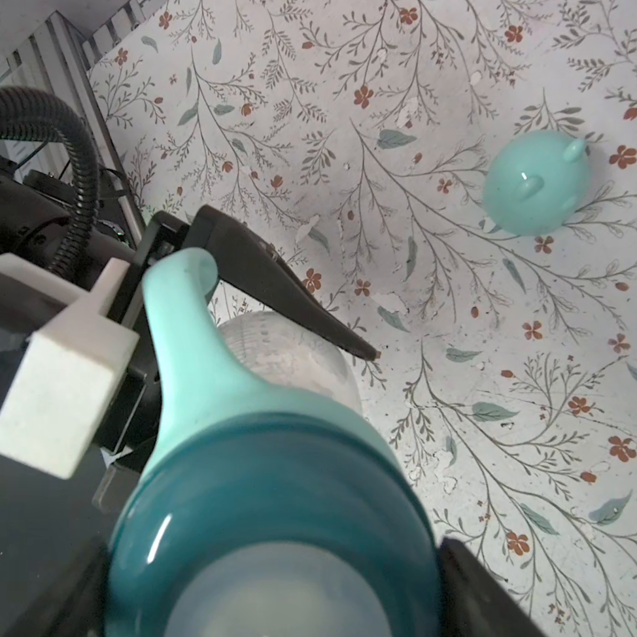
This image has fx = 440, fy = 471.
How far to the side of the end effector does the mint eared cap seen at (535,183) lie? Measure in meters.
right by 0.177m
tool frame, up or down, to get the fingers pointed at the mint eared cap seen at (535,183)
up
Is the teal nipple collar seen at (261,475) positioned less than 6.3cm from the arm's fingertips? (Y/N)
Y
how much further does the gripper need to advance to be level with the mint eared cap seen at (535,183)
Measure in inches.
9.7in
